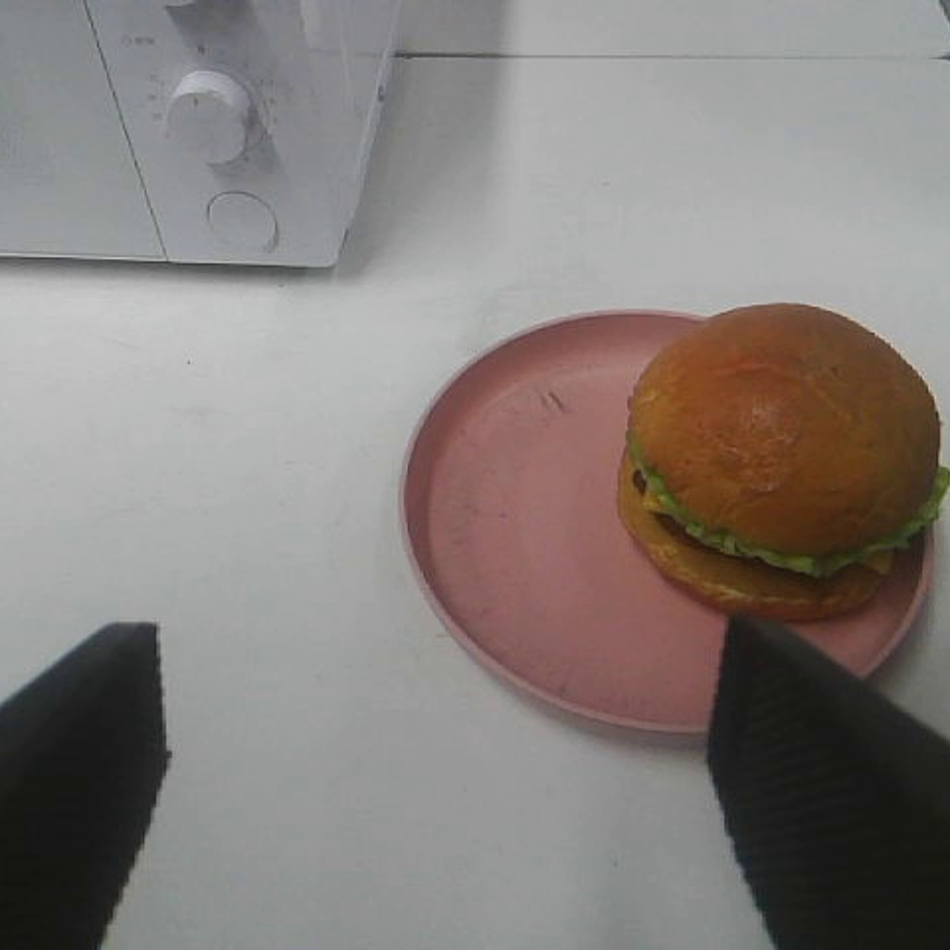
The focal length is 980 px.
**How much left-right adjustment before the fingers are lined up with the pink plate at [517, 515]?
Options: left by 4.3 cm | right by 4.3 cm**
right by 4.3 cm

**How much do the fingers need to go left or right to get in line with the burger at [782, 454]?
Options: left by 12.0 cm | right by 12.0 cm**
right by 12.0 cm

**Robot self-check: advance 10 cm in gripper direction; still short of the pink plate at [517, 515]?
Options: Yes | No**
Yes

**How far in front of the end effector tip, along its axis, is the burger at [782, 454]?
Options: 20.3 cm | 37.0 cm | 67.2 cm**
20.3 cm

